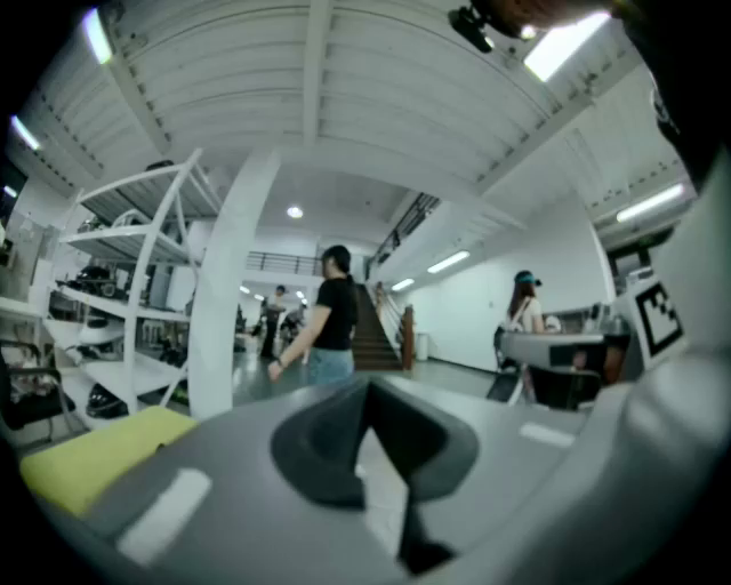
The distance between the lens and point <470, 331> is 3.46 m.
The distance between the lens and point <430, 290> is 5.10 m.
The distance between the lens and point <495, 310> is 2.91 m.
The distance between the lens and point <426, 336> is 4.55 m.
The distance between the lens and point <392, 147> is 1.48 m.
